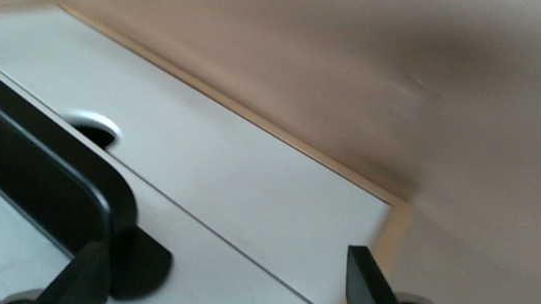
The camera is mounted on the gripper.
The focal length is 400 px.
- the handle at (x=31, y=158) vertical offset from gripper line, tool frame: Up: 3.4 cm
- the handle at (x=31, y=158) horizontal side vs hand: Left
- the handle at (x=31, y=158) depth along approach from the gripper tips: 2.6 cm
